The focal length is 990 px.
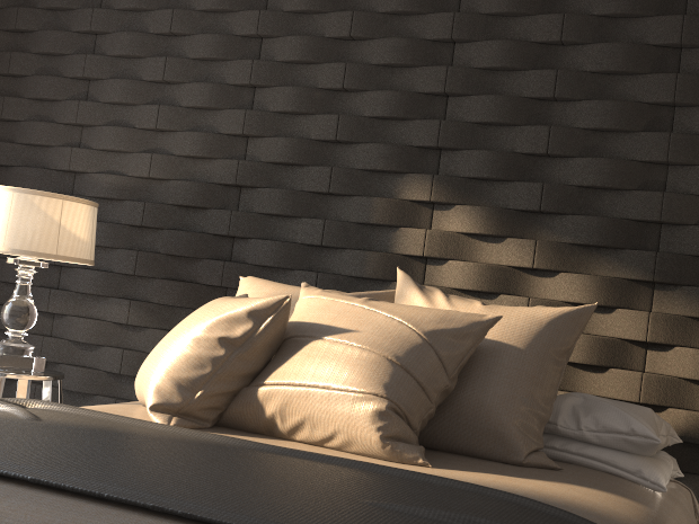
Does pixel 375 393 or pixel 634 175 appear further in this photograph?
pixel 634 175

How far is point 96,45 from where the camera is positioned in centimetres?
423

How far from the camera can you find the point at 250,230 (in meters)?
3.83

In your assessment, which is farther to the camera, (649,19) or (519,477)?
(649,19)

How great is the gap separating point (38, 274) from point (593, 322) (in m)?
2.31

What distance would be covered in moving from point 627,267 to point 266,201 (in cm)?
137

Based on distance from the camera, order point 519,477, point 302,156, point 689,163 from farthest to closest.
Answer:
point 302,156 → point 689,163 → point 519,477

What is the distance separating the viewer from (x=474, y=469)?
8.04 feet

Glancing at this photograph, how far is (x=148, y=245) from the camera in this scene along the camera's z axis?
4031 mm

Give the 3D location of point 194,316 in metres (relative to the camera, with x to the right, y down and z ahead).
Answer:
(-0.42, 0.15, 2.73)

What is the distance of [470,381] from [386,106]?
1316 mm

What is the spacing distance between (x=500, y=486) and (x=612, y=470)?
0.65m

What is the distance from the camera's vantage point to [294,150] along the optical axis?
12.4ft

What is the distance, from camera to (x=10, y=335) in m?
3.57

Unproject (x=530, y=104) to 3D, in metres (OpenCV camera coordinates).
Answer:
(0.64, -0.55, 3.46)

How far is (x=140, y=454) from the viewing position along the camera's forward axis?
1.99 m

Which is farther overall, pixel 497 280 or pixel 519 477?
pixel 497 280

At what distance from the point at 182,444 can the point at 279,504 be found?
0.51 m

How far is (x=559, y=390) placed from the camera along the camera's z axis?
132 inches

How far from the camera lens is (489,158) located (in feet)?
11.4

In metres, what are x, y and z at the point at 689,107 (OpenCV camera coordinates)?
(1.13, -0.51, 3.26)

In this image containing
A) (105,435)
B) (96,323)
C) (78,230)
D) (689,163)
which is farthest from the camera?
(96,323)

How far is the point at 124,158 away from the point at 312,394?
1966 mm
